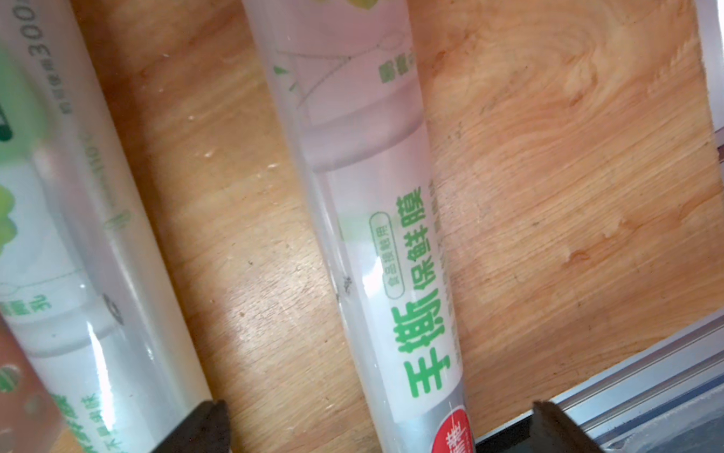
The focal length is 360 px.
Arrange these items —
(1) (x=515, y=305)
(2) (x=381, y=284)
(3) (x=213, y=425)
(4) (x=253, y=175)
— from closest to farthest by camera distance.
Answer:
(3) (x=213, y=425)
(2) (x=381, y=284)
(4) (x=253, y=175)
(1) (x=515, y=305)

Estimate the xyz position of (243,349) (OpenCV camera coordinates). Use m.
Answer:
(-0.061, 0.059, 0.194)

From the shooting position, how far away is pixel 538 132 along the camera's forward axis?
0.157 metres

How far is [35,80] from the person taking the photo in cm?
10.7

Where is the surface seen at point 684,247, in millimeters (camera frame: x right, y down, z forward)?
(176, 10, 186)

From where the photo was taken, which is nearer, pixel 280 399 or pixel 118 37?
pixel 118 37

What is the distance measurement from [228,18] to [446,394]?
162mm

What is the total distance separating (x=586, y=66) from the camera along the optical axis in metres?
0.147

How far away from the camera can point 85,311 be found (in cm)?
12.6

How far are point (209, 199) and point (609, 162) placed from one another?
185 mm

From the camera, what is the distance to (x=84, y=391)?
0.446 feet

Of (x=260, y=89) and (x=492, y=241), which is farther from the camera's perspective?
(x=492, y=241)

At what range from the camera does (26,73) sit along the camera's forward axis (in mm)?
105

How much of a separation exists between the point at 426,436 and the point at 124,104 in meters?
0.175

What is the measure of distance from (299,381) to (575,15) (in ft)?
0.691

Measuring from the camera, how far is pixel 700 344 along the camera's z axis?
21.9 cm

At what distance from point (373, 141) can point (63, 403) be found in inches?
5.56

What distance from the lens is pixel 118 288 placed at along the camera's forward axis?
13.2 cm

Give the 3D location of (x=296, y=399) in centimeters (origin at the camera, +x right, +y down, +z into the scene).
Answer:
(-3.7, 9.1, 21.0)

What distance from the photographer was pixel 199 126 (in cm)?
14.9

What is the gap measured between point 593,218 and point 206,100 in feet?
0.608

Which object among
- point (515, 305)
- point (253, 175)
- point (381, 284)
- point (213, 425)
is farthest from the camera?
point (515, 305)
